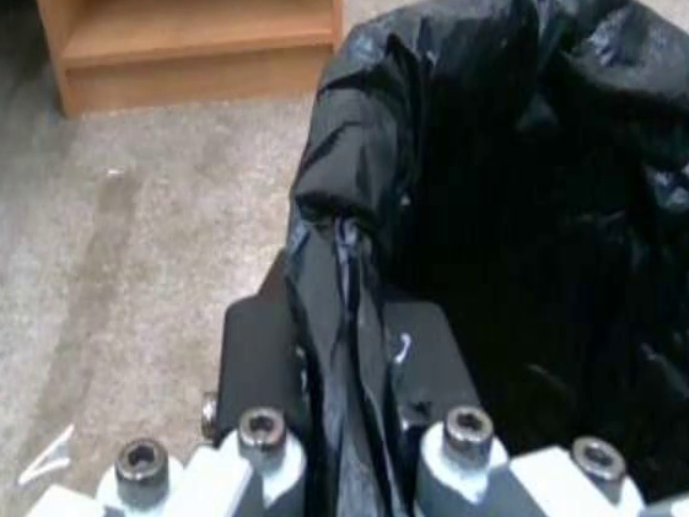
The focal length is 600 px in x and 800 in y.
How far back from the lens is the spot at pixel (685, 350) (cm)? 21.1
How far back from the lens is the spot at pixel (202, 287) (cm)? 62.9
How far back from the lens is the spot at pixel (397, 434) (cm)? 10.1
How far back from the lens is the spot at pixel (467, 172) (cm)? 17.8
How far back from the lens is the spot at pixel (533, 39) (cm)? 17.4
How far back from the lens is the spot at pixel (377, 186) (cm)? 13.2
